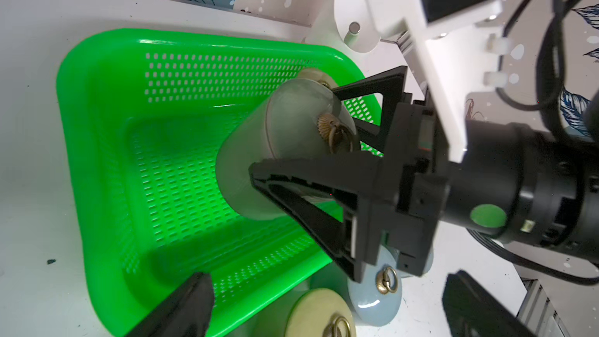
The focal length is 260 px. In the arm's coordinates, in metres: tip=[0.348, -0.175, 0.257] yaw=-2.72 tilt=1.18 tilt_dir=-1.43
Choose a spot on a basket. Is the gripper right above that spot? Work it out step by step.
Basket: pixel (157, 94)
Going straight down, the gripper lands at: (220, 309)
Offset right in the image ~ -0.103 m
Offset up in the image ~ 0.196 m
Image right, in the arm's axes = (cos(yaw), sin(yaw)) = (cos(-2.72), sin(-2.72)) = (-0.912, -0.409)
Image up, in the arm's axes = (-sin(yaw), cos(yaw)) = (0.409, -0.912)
Move = offset right * image right + offset up * image up = -0.103 * (-0.912, -0.409) + 0.196 * (0.409, -0.912) = (0.174, -0.137) m
New position = tip + move = (0.348, -0.175) + (0.174, -0.137) = (0.522, -0.312) m
Length of the move = sqrt(0.174**2 + (-0.137)**2) = 0.221 m
Lined up (within 0.02 m)? 0.221 >= 0.02, so no
